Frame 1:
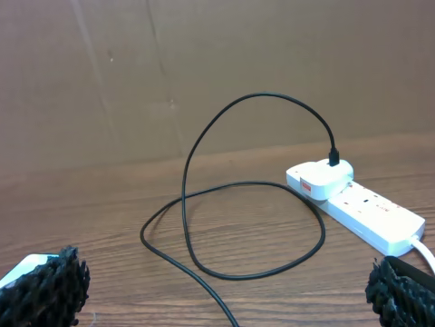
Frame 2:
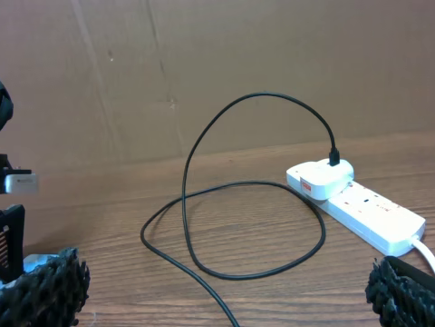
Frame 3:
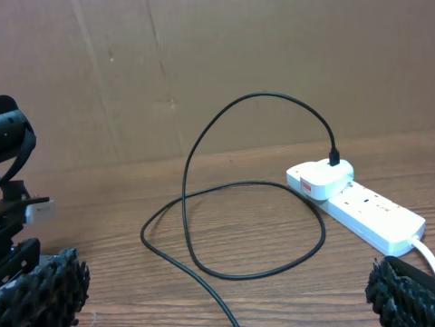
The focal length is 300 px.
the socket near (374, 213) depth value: 0.336 meters
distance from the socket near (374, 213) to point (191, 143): 0.407 meters
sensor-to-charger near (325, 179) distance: 0.374 meters
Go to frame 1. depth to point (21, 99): 0.650 meters
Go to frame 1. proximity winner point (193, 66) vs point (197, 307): Point (197, 307)
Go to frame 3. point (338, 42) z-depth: 0.522 meters
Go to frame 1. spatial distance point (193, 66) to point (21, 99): 0.384 meters
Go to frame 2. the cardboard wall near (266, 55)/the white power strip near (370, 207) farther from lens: The cardboard wall
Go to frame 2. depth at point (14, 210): 0.318 meters
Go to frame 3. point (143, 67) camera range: 0.588 meters
